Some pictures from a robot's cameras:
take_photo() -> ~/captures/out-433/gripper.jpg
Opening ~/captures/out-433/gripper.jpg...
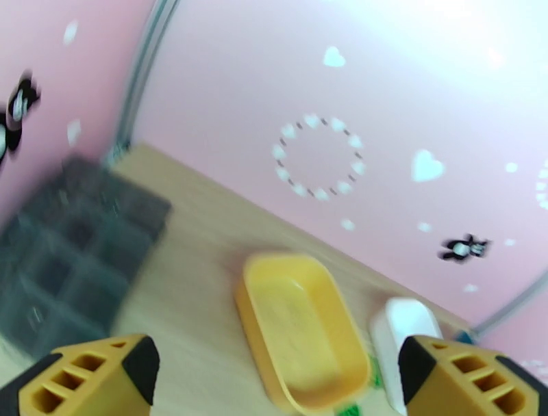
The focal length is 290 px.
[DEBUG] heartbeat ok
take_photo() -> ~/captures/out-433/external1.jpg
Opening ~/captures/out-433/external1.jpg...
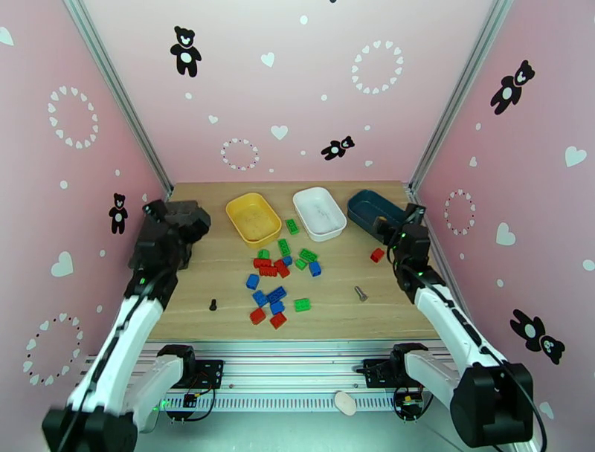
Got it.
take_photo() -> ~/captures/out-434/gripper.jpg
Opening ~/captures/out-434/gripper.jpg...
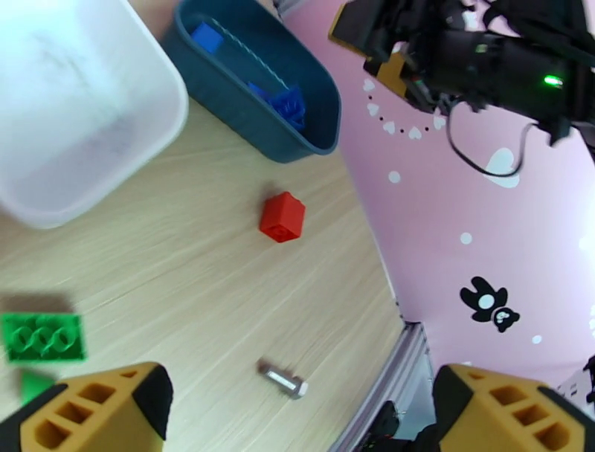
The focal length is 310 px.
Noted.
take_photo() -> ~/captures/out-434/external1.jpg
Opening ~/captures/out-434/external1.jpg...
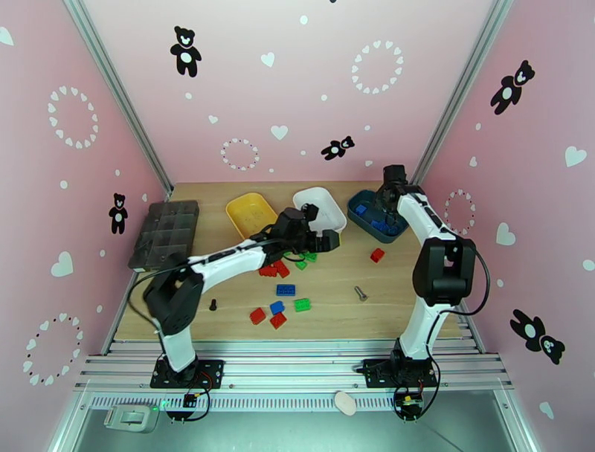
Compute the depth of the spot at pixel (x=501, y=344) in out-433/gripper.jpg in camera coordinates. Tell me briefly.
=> It's 0.631 meters away.
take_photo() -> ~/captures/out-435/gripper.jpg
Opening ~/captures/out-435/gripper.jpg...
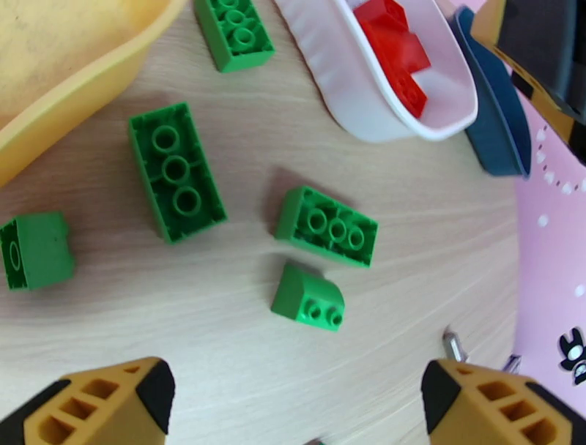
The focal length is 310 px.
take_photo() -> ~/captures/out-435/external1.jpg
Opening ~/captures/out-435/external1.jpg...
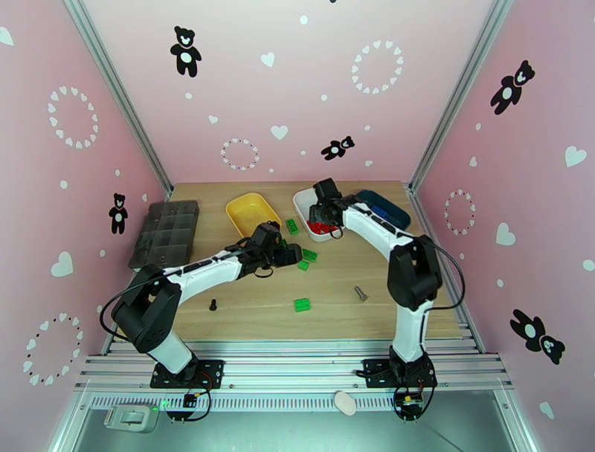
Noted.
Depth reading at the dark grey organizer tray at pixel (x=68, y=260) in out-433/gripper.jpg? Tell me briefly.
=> About 0.264 meters from the camera.
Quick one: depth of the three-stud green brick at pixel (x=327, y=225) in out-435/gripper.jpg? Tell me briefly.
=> Looks like 0.181 meters.
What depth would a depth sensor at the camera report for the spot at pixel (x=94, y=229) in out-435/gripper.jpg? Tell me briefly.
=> Around 0.129 meters.
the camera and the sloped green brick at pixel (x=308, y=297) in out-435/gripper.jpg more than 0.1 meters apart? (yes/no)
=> Yes.
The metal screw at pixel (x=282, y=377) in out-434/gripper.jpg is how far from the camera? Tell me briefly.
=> Around 0.280 meters.
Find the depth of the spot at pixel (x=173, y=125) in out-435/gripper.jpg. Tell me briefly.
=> Around 0.137 meters.
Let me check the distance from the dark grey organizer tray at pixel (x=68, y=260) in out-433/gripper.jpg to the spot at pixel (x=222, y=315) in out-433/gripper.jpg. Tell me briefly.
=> approx 0.228 meters
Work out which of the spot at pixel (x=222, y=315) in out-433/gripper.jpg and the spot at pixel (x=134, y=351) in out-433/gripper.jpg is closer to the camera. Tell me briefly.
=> The spot at pixel (x=134, y=351) in out-433/gripper.jpg is closer to the camera.
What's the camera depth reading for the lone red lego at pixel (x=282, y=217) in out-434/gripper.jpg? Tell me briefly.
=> Maybe 0.308 meters.
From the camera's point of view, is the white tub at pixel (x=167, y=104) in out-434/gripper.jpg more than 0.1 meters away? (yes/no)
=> Yes.
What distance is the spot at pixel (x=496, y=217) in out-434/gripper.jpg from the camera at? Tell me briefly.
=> Its depth is about 0.466 meters.
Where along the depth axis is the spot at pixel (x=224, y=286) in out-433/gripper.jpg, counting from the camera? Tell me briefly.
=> Depth: 0.429 meters.
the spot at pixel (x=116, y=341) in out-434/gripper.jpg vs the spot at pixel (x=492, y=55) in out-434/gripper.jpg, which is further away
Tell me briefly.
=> The spot at pixel (x=116, y=341) in out-434/gripper.jpg lies farther out.
